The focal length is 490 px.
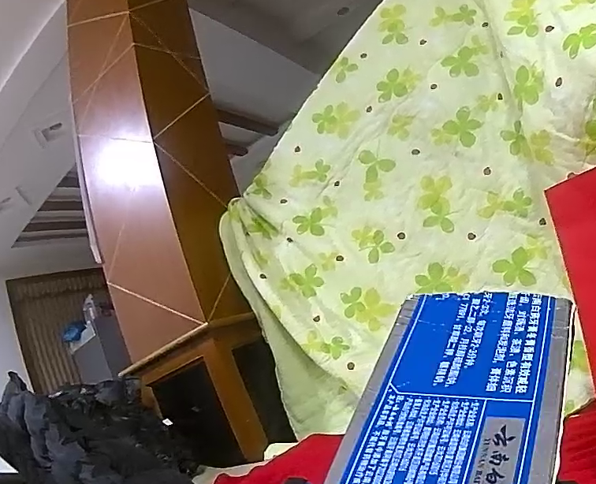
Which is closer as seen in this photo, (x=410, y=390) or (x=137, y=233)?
(x=410, y=390)

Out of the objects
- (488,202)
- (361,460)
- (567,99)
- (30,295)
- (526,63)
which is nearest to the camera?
(361,460)

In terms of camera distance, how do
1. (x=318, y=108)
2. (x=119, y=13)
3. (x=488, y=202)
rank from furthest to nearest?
(x=119, y=13) > (x=318, y=108) > (x=488, y=202)

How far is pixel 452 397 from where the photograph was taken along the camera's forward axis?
11.8cm

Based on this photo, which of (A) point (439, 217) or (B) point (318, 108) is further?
(B) point (318, 108)

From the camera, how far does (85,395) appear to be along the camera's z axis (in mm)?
1238

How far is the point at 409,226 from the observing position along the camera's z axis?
1177mm

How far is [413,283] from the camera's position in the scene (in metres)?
1.15

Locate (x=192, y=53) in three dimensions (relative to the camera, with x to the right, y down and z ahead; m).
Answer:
(-0.441, -0.743, 1.781)

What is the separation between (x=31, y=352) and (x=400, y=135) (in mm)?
4347

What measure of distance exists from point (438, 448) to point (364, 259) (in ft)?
3.70

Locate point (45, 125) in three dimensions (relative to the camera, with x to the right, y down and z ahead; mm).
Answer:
(-1774, -881, 2978)

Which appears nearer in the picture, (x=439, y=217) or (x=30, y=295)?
(x=439, y=217)

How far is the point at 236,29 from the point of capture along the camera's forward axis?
2.93m

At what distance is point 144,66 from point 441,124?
38.70 inches

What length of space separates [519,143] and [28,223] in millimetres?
4298

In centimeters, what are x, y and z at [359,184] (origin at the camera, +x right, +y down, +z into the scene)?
(15.5, -15.3, 127.1)

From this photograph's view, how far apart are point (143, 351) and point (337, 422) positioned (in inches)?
25.03

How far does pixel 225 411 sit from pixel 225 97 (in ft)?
9.57

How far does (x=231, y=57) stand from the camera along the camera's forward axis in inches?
125.85

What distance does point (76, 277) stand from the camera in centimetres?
469.0

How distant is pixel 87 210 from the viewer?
5.172 ft

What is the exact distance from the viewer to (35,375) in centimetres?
413.8
